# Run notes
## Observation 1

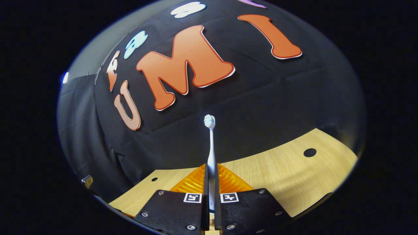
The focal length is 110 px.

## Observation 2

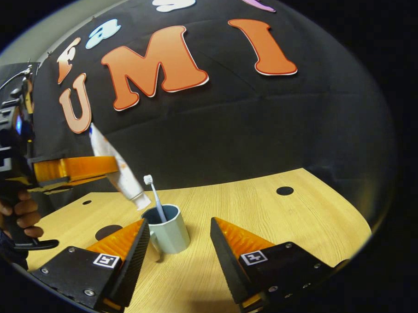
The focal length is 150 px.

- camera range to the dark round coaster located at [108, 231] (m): 0.295
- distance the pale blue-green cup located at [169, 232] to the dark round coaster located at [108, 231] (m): 0.247
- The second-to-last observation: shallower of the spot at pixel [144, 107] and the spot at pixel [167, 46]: spot at pixel [167, 46]
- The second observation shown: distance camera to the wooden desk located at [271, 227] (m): 0.257
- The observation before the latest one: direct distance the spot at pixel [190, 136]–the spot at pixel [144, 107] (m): 0.293
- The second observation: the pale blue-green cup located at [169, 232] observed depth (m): 0.210
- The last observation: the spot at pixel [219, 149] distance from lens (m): 0.496
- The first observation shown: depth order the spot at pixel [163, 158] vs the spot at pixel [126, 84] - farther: spot at pixel [163, 158]
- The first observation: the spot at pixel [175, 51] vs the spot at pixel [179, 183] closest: spot at pixel [179, 183]
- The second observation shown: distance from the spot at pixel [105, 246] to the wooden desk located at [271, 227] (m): 0.296
